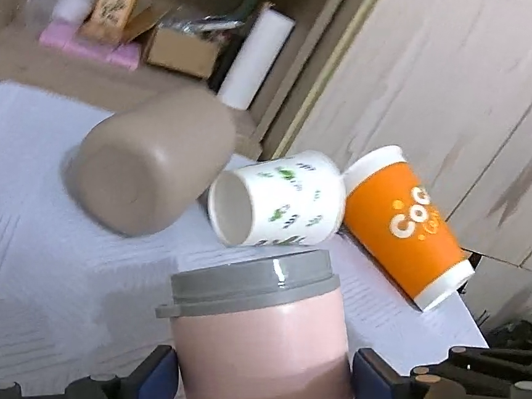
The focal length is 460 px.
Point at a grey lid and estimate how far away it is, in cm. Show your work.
Position in the image: (254, 283)
Edges: (172, 297), (332, 272)
Size in pixels = √((332 − 172)² + (297 − 272)²) = 162 px
True size ≈ 4.8 cm
Depth = focal length × true size / size in pixels = 460 × 4.8 / 162 = 13.6 cm
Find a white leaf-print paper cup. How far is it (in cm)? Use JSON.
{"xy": [278, 199], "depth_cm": 30.2}
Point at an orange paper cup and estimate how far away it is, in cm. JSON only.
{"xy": [407, 230], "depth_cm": 37.0}
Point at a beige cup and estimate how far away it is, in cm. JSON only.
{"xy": [151, 165], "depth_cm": 24.0}
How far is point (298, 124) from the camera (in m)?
0.68
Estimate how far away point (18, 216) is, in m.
0.24
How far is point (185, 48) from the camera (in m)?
0.72
